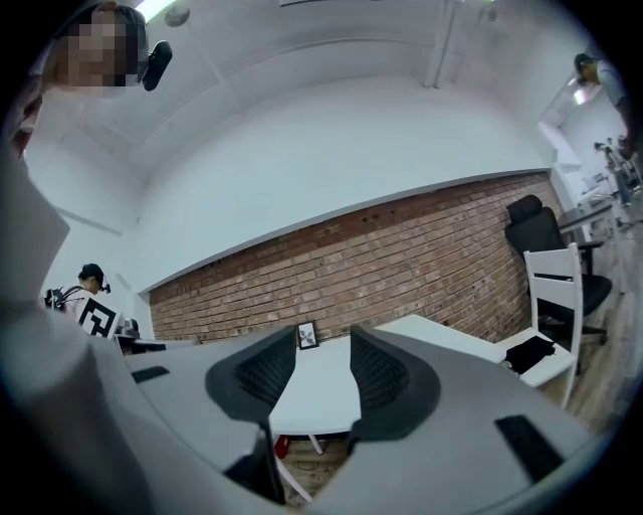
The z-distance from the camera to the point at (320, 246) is 91.8 cm.
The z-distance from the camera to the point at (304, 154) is 92.5 cm.
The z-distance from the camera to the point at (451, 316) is 70.8 cm.
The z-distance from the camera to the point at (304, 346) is 75.1 cm.
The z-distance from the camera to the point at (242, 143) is 106.8 cm.
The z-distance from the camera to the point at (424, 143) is 82.4 cm.
